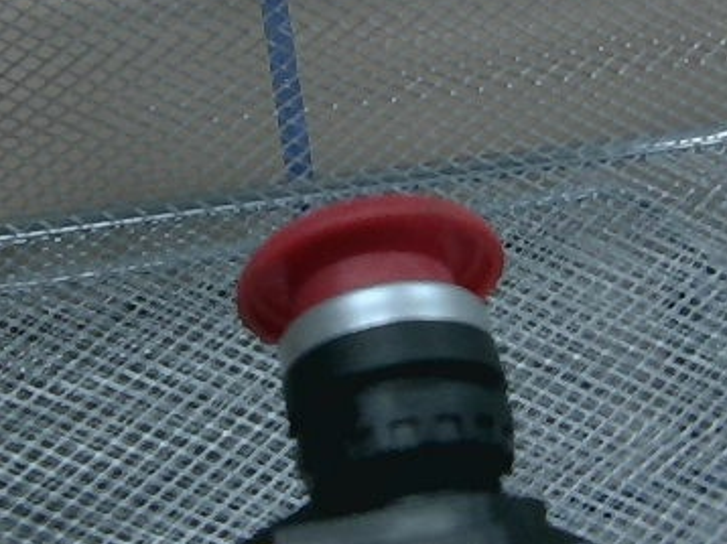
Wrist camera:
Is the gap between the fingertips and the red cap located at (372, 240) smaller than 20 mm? no
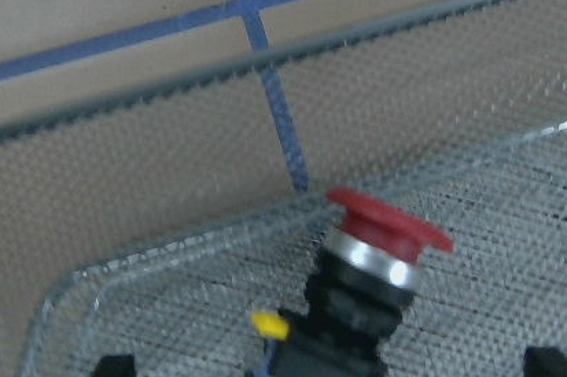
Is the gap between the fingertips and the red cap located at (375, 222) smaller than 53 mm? no
